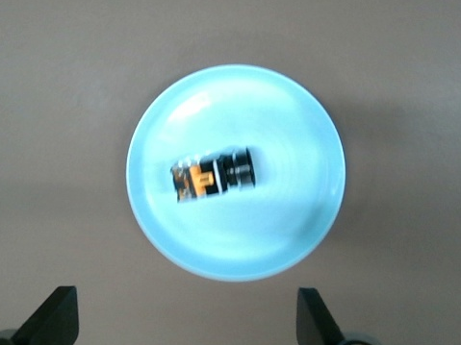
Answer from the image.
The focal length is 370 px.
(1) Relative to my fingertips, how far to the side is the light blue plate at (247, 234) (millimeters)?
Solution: 43 mm to the right
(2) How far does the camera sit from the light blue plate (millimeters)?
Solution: about 337 mm
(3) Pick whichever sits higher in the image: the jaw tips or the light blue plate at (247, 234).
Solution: the light blue plate at (247, 234)
